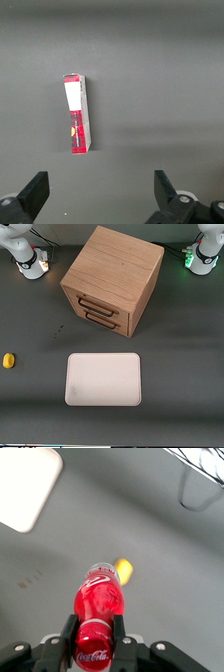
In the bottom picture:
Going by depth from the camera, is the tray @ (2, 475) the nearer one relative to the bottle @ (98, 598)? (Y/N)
N
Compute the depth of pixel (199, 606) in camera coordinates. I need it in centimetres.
Approx. 70.2cm
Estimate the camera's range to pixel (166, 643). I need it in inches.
Approx. 4.0in
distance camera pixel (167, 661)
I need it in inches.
Approx. 3.6in
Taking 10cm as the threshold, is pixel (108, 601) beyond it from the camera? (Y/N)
Y
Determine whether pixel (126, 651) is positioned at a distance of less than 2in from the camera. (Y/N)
N
